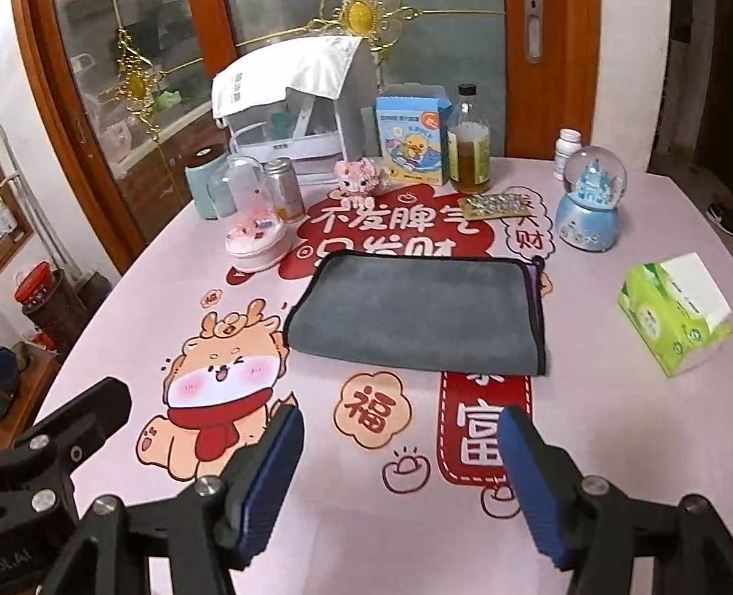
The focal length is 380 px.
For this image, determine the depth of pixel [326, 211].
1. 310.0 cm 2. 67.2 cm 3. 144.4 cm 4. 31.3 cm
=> 2.
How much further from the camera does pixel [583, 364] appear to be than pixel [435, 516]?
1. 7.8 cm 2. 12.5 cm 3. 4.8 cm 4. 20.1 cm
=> 1.
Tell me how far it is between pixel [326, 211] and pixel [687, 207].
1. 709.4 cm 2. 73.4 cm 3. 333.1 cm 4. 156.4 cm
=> 2.
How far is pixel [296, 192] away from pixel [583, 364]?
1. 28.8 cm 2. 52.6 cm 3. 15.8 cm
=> 2.
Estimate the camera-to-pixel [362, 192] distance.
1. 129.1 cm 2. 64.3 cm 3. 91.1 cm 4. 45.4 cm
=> 2.
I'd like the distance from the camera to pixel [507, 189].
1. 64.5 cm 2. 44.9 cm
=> 1.
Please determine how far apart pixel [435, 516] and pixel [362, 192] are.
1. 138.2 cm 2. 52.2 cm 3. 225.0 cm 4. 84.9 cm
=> 2.
